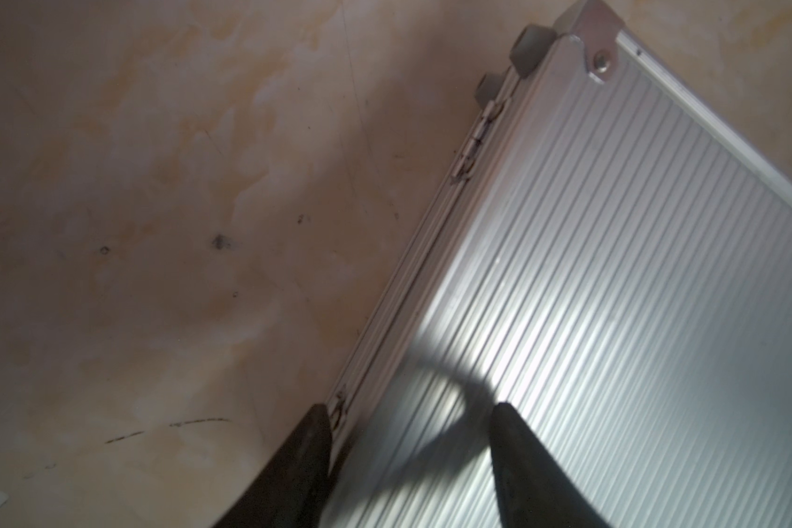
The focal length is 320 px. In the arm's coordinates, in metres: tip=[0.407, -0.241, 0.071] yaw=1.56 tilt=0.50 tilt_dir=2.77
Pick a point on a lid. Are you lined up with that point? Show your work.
Lid: pixel (637, 305)
Spot straight below the gripper: (405, 421)
Offset right in the picture ≈ 0.075 m
Offset up in the picture ≈ 0.032 m
Picture right, in the arm's axes = (cos(yaw), sin(yaw)) = (cos(1.56), sin(1.56)) = (0.011, 1.000)
Picture up, in the arm's axes = (-sin(yaw), cos(yaw)) = (-1.000, 0.011)
Move = offset right × picture right + offset up × picture up = 0.075 × (0.011, 1.000) + 0.032 × (-1.000, 0.011) = (-0.031, 0.075) m
New position = tip + move = (0.407, -0.241) + (-0.031, 0.075) = (0.376, -0.166) m
Length of the move = √((-0.031)² + 0.075²) = 0.081 m
Lined up (within 0.02 m)? 0.081 ≥ 0.02, so no
